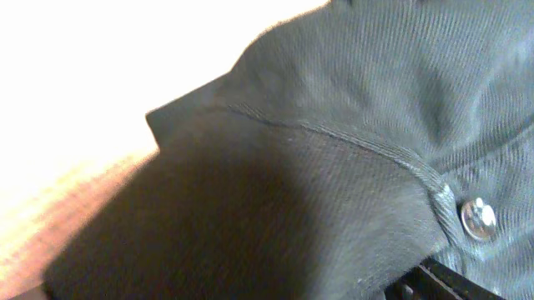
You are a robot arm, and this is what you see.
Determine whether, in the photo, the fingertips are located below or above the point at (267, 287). Above.
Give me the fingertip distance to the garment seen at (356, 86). About 3.7 in.
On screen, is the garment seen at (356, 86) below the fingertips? No.
